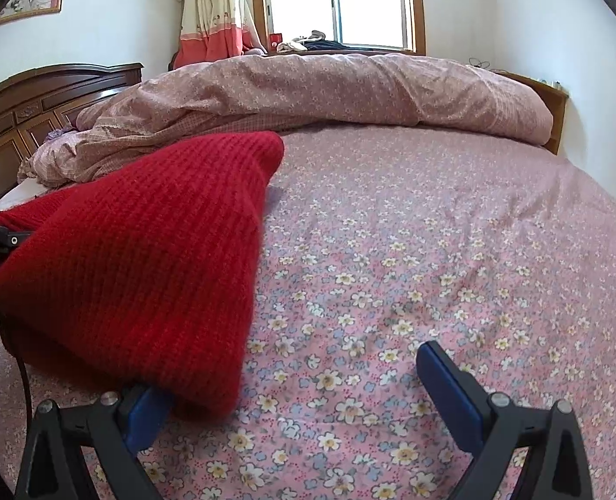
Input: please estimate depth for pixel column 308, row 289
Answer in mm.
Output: 160
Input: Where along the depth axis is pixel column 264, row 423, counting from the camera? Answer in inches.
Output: 3.7
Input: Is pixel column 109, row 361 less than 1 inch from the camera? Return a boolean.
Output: false
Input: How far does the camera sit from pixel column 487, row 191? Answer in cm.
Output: 25.5
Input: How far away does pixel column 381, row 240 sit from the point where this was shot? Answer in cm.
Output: 19.4
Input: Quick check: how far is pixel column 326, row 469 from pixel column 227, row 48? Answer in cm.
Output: 261.3
